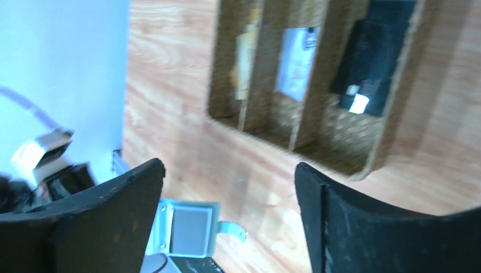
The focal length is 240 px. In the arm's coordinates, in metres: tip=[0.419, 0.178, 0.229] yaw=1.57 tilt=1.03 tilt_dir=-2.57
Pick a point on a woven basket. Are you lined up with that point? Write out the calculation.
Woven basket: at (341, 139)
Where the gripper would land if lowered straight down: (348, 139)
Gap right in the picture ≈ -0.009 m
Gap up in the picture ≈ 0.000 m
Picture right, in the arm's axes = (cos(yaw), sin(yaw)) = (cos(1.57), sin(1.57)) = (0.001, 1.000)
Picture up, in the arm's axes = (-sin(yaw), cos(yaw)) = (-1.000, 0.001)
Move = gap right × picture right + gap up × picture up = -0.009 × (0.001, 1.000) + 0.000 × (-1.000, 0.001) = (0.000, -0.009) m
Goal = tip + move = (0.419, 0.178) + (0.000, -0.009) = (0.419, 0.169) m
Distance to move = √(0.000² + (-0.009)²) = 0.009 m
Lined up (within 0.02 m)? 0.009 < 0.02, so yes
